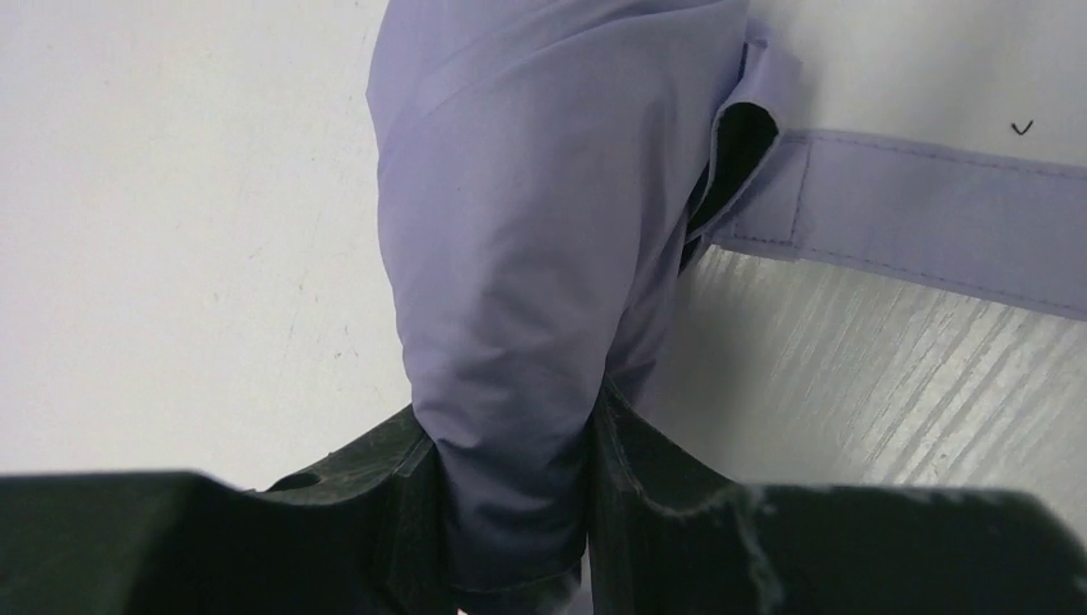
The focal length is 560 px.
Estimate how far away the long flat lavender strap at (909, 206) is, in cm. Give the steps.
Physical span ≈ 3.0 cm
Opposite edges: (895, 277), (922, 143)
Span in the image = √((922 - 895)² + (277 - 143)²) = 137 px
Depth = focal length × physical span / span in the image = 560 × 3.0 / 137 = 12.3 cm
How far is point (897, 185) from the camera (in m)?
0.12
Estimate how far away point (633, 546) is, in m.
0.06
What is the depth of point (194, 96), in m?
0.21
